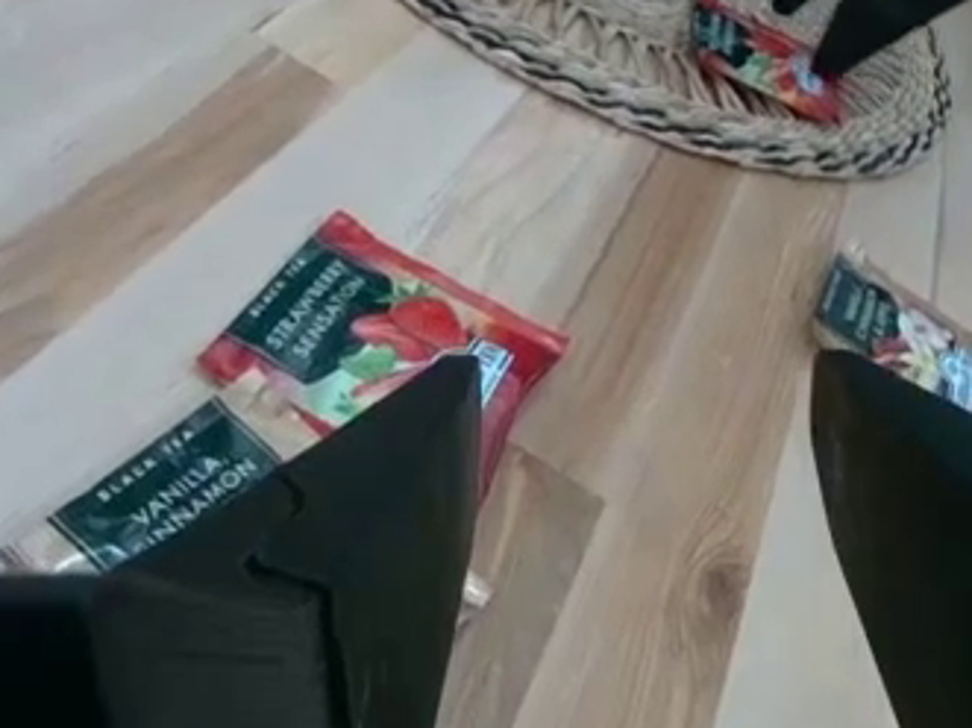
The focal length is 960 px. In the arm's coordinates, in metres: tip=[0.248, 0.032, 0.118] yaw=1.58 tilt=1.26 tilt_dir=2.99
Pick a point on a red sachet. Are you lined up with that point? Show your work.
Red sachet: at (362, 312)
Where the gripper would land if lowered straight down: below the picture
Offset right in the picture ≈ -0.018 m
Offset up in the picture ≈ 0.109 m
Picture right, in the arm's axes = (cos(yaw), sin(yaw)) = (cos(1.58), sin(1.58)) = (-0.009, 1.000)
Picture up, in the arm's axes = (-sin(yaw), cos(yaw)) = (-1.000, -0.009)
Move = offset right · picture right + offset up · picture up = -0.018 · (-0.009, 1.000) + 0.109 · (-1.000, -0.009) = (-0.109, -0.019) m
New position = tip + move = (0.248, 0.032) + (-0.109, -0.019) = (0.139, 0.013) m
Distance to move = √((-0.109)² + (-0.019)²) = 0.111 m
Lined up (within 0.02 m)? 0.111 ≥ 0.02, so no
